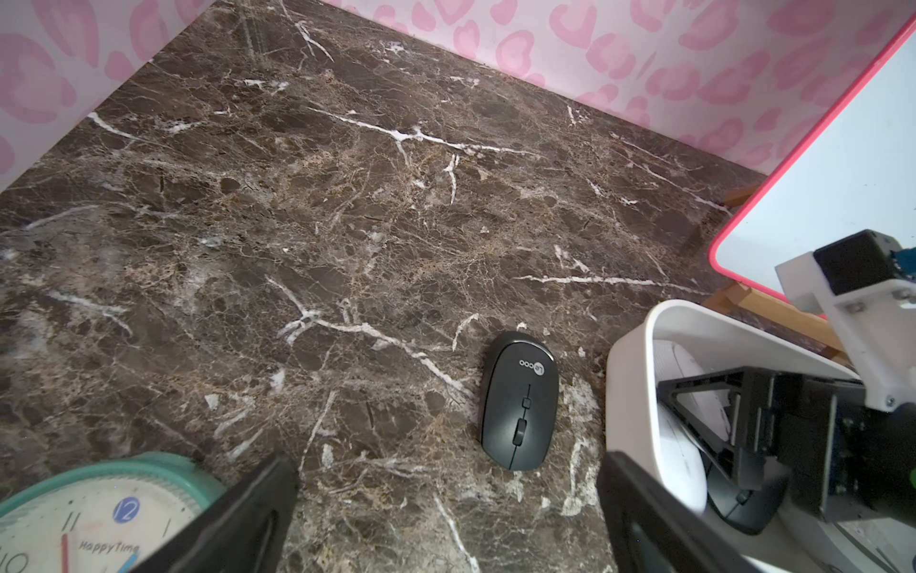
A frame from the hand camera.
Ignoring sideways offset, the teal-rimmed round clock located at (99,506) is ahead of the fingertips along the gripper's pointing direction by 3 centimetres.
The planar move that aligns the end effector with the teal-rimmed round clock located at (99,506) is 17 centimetres to the left and 7 centimetres down.
